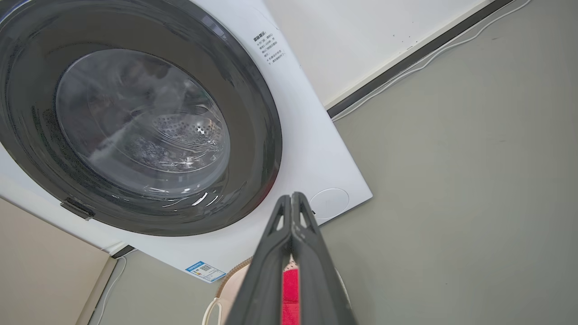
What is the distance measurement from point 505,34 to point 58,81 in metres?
1.14

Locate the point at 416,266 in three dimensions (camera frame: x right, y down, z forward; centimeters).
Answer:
(25.5, 20.9, 43.8)

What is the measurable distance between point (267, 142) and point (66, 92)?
0.34 metres

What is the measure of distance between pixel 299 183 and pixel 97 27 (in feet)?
1.38

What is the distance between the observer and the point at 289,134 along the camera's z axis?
16.60 inches

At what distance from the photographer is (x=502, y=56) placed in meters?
0.63

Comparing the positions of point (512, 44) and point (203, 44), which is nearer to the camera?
point (203, 44)

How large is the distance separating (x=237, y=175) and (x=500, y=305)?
1.614ft

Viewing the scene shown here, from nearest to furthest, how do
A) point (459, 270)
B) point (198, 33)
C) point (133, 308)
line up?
point (198, 33) < point (459, 270) < point (133, 308)

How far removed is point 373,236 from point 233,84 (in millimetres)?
457

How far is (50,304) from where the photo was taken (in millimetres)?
856

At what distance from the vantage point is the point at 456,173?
50.9cm

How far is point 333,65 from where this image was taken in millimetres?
804

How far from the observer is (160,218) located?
0.49 metres

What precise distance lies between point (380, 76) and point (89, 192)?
0.93 m

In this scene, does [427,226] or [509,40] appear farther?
[509,40]

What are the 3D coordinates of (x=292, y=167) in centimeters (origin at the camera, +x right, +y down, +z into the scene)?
(0.9, 1.2, 46.8)

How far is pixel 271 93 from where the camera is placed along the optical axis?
0.34 metres

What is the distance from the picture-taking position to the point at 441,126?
2.020 ft

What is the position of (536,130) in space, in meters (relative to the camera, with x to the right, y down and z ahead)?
(0.539, -0.069, 0.457)

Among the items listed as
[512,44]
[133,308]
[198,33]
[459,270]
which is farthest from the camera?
[133,308]

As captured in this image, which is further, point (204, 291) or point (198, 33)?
point (204, 291)

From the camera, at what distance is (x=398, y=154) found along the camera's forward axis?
644 mm
